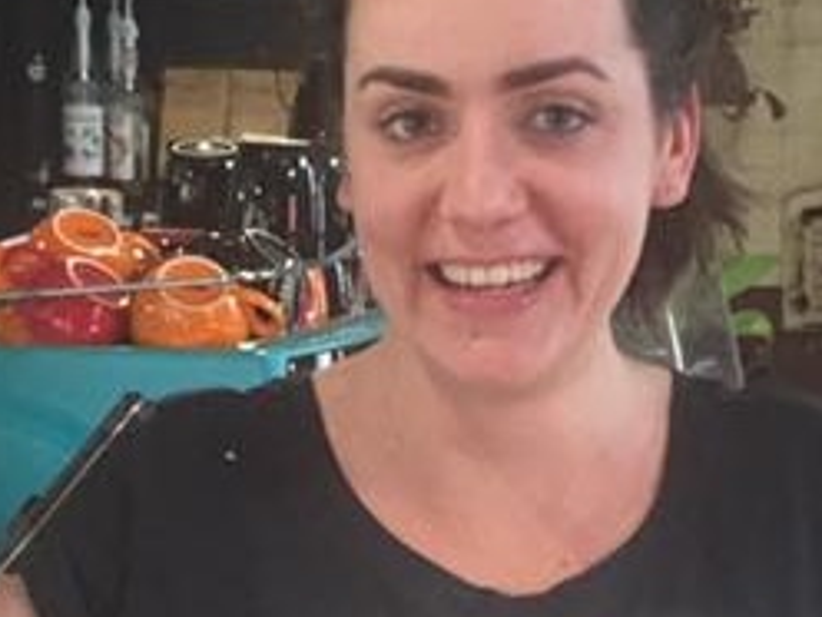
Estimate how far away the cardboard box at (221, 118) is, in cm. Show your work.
Edge pixels: (157, 112), (293, 112)
Physical size ~ 30.9 cm
Size in pixels = 293 - 157 = 136 px
Focal length ~ 2110 px
Distance = focal length * physical size / size in pixels = 2110 * 30.9 / 136 = 479.4 cm
